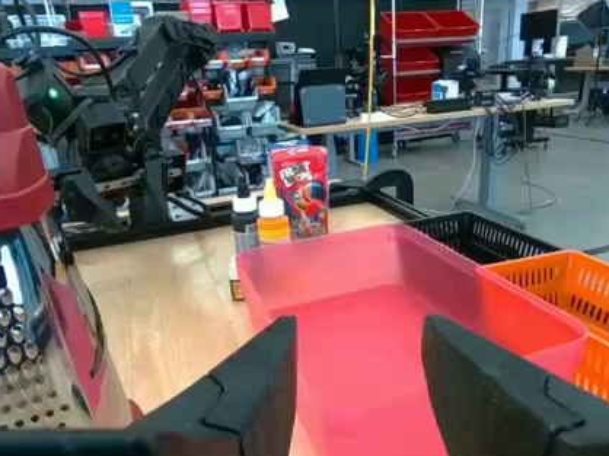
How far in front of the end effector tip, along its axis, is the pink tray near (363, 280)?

371 millimetres

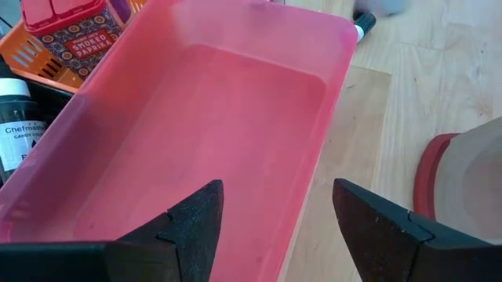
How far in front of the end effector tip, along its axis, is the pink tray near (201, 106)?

158 millimetres

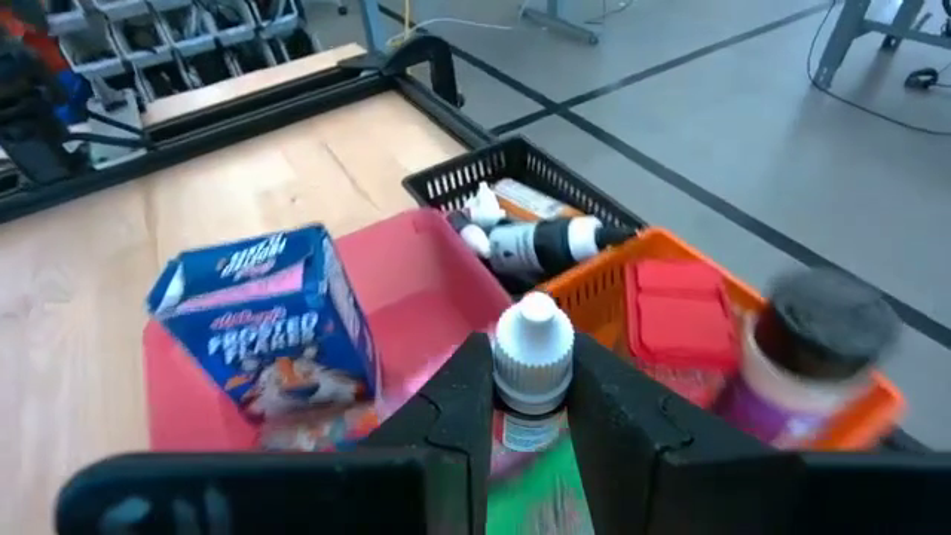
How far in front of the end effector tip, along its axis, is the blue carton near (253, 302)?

90 millimetres

